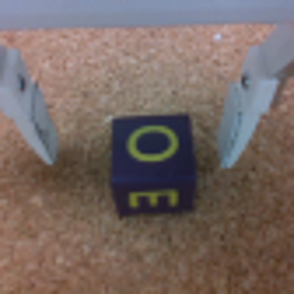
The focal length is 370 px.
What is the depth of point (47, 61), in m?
0.235
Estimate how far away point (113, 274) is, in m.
0.158
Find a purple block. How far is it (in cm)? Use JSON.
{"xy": [155, 166], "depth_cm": 14.6}
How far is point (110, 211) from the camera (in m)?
0.175
